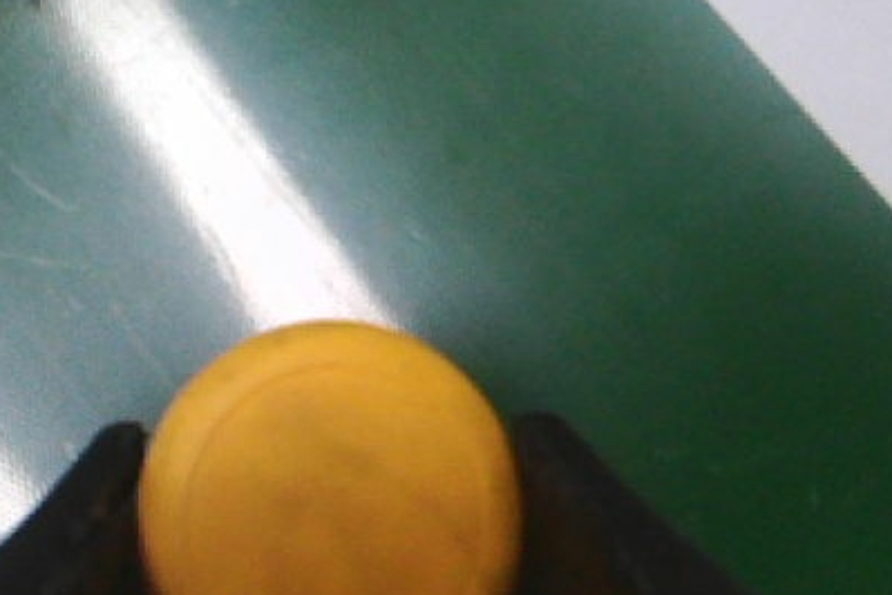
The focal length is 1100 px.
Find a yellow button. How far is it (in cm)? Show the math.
Position in the image: (329, 520)
Opposite edges: (141, 525), (519, 525)
Apparent size = 519 − 141 = 378 px
Real size ≈ 3.5 cm
Depth = focal length × real size ÷ apparent size = 1100 × 3.5 ÷ 378 = 10.2 cm
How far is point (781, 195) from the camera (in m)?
0.19
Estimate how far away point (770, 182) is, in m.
0.19
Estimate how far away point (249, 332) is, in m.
0.19
